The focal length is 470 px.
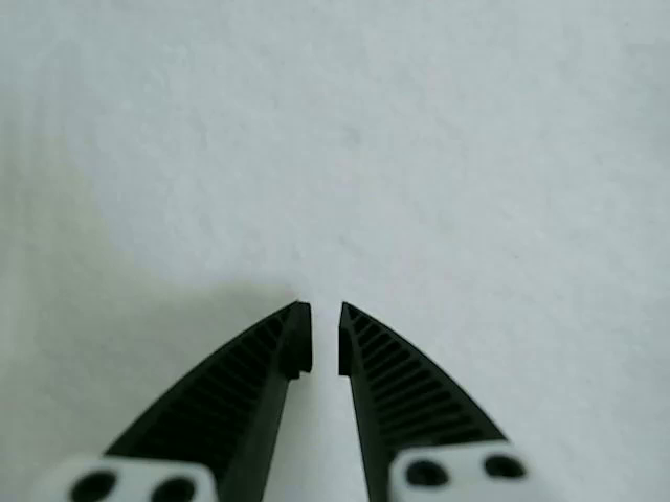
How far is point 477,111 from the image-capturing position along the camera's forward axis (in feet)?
0.477

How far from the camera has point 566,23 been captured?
0.484 feet

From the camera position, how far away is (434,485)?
76mm

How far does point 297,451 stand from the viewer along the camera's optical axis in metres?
0.137

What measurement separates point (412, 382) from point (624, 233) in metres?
0.089

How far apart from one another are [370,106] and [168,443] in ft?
0.353

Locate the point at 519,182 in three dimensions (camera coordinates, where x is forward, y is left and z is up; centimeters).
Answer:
(14.4, -5.9, 1.9)

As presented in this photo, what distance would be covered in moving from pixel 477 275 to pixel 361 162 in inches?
1.90

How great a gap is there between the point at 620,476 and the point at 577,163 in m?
0.092

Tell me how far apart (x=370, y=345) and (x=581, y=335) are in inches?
2.79

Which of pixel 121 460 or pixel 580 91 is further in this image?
pixel 580 91

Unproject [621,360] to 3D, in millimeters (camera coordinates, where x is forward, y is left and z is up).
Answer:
(139, -87, -34)

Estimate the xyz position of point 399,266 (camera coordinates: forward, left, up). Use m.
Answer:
(0.141, -0.022, -0.006)

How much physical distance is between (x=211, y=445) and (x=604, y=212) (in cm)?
12.7

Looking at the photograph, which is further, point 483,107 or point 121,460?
point 483,107

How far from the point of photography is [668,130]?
14.4 cm

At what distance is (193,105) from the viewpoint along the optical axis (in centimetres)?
14.6

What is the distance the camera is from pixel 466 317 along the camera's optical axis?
140 mm

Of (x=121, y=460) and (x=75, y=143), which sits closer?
(x=121, y=460)

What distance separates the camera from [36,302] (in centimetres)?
14.0

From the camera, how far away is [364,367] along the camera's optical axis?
0.103 m
